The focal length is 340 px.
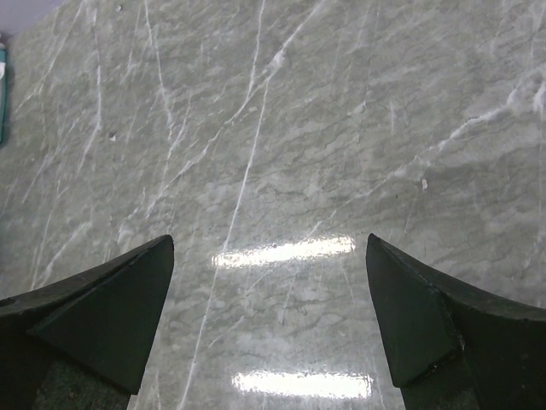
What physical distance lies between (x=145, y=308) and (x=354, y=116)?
0.733 ft

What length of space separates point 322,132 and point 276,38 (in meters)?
0.12

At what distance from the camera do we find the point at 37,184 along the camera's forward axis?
0.47 m

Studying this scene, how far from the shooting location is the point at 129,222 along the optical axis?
0.37 m

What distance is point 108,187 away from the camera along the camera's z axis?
1.316 ft

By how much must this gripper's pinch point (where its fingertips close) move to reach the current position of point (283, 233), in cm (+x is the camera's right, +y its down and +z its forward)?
(0.9, 0.7, 13.7)

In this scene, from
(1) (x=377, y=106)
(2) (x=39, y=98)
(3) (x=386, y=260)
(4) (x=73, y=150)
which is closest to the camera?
(3) (x=386, y=260)

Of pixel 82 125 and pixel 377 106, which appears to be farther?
pixel 82 125

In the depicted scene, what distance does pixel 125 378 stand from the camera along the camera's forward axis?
105 mm

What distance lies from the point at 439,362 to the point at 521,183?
0.19 m

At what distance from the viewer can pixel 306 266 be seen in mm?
272

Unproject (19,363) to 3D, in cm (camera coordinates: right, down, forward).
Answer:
(-4.9, 3.0, 6.3)

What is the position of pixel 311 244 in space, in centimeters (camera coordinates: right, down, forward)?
(2.6, 3.4, 27.4)

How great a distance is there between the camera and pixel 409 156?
25.3 cm

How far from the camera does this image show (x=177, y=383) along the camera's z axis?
30.4 cm

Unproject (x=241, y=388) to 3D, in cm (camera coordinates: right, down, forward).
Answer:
(-3.1, 15.2, 27.5)

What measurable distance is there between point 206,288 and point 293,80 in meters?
0.21

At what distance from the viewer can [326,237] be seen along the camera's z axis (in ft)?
0.88

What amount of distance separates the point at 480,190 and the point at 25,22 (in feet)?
2.47

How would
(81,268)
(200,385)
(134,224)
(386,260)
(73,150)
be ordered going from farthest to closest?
(73,150)
(81,268)
(134,224)
(200,385)
(386,260)

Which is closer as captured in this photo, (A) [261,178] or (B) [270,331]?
(B) [270,331]

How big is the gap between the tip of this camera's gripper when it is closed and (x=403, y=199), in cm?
14.1

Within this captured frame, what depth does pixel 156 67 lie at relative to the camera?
0.41 meters

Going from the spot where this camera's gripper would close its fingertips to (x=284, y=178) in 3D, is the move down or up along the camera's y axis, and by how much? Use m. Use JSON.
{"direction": "up", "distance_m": 0.041}

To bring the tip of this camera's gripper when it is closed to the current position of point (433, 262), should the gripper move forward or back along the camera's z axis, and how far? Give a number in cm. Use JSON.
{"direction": "forward", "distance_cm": 8.2}

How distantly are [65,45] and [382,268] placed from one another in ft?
1.98

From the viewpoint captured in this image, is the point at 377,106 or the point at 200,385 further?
the point at 200,385
